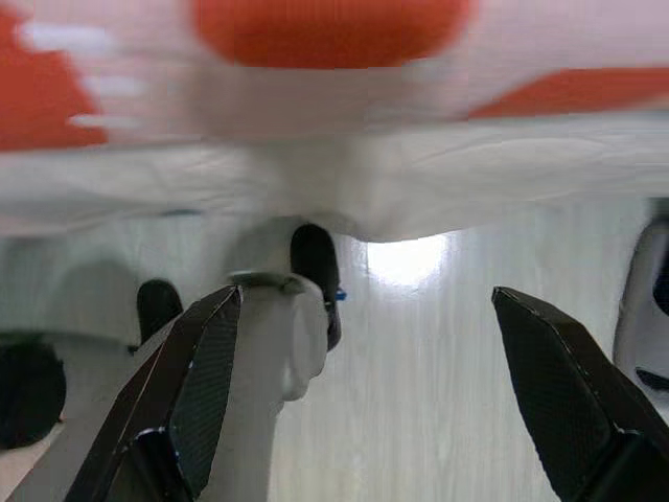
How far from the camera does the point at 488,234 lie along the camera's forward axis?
60.3 centimetres

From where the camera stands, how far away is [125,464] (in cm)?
6.3

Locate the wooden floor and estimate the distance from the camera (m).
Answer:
[439, 357], 0.614 m

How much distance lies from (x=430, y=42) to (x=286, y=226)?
53.3 centimetres

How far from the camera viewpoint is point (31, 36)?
0.303 feet

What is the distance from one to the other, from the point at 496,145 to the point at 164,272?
1.809 feet

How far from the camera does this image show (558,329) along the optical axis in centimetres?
8.6

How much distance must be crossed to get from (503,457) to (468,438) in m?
0.06

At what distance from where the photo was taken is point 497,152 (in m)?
0.19

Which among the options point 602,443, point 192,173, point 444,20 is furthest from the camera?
point 192,173

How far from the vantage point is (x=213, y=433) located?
0.284 feet

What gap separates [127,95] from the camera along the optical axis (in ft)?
0.38

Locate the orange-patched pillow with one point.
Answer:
(325, 53)

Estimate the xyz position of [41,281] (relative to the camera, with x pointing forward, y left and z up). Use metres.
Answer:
(0.642, 0.446, -0.055)

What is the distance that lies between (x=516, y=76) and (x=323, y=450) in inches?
25.17

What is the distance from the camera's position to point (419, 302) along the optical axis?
0.61m

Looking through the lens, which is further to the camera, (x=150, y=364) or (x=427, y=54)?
(x=427, y=54)

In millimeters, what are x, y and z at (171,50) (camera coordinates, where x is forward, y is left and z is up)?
(99, 38, 46)

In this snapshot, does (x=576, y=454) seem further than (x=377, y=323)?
No
